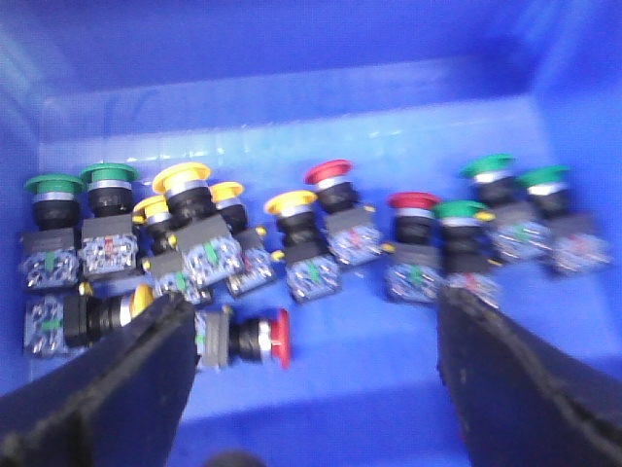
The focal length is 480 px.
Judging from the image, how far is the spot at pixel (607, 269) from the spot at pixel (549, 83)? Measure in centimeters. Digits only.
14.8

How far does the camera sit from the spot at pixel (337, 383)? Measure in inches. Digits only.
12.9

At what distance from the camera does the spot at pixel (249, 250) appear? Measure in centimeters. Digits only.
32.2

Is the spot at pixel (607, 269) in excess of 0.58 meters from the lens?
No.

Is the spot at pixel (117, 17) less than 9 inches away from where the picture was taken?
No.

